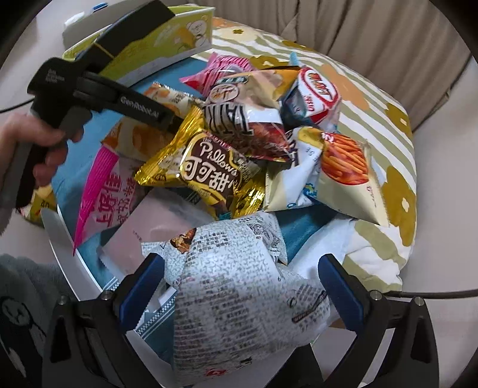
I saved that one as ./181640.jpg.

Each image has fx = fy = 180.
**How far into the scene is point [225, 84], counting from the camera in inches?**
roughly 5.5 inches

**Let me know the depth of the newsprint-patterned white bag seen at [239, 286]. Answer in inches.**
roughly 2.7 inches

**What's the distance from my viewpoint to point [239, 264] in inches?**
roughly 3.0 inches

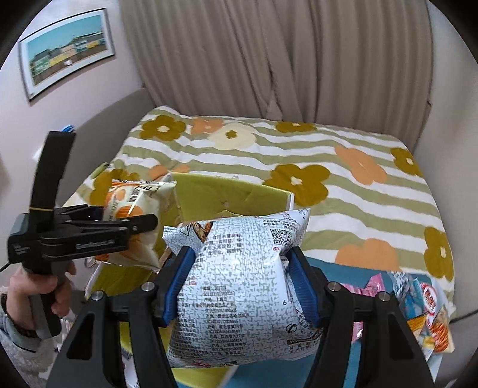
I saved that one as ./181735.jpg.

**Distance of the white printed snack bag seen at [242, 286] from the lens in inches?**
roughly 2.9 inches

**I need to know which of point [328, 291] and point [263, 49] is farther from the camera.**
point [263, 49]

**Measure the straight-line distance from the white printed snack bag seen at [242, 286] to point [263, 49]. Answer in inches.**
roughly 49.0 inches

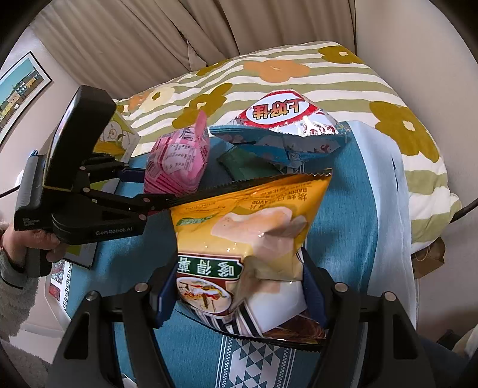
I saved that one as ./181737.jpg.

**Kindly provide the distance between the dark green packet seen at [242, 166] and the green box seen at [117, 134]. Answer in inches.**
roughly 10.7 inches

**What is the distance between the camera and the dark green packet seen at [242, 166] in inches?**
roughly 8.4 inches

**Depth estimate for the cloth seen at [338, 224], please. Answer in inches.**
roughly 5.8 inches

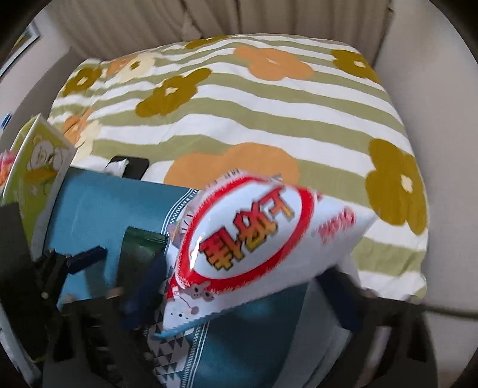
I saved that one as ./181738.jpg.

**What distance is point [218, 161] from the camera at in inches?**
roughly 14.0 inches

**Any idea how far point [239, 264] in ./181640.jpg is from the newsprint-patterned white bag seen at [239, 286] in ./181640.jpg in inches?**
roughly 0.4 inches

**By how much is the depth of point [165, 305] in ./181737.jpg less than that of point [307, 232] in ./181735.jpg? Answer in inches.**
19.2 inches

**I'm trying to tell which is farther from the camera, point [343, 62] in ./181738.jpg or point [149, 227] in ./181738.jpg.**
point [343, 62] in ./181738.jpg

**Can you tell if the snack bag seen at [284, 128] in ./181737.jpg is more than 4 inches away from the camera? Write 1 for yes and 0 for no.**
1

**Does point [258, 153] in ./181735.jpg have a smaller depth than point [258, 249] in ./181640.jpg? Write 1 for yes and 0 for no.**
0

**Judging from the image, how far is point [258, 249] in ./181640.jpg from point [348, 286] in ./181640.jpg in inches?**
roughly 1.9 inches

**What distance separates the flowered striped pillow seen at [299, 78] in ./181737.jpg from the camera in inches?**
roughly 22.6 inches

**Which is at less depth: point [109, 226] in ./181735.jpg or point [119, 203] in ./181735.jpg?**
point [109, 226] in ./181735.jpg

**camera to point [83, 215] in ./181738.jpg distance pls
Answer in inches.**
roughly 7.3 inches

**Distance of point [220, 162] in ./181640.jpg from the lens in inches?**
roughly 5.4 inches

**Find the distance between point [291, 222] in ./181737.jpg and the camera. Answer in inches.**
roughly 2.9 inches

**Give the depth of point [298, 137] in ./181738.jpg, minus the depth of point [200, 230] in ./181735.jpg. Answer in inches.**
10.9 inches

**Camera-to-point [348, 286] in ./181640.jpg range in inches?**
roughly 2.8 inches

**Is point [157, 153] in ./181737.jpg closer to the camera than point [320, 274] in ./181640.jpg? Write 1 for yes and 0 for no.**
0

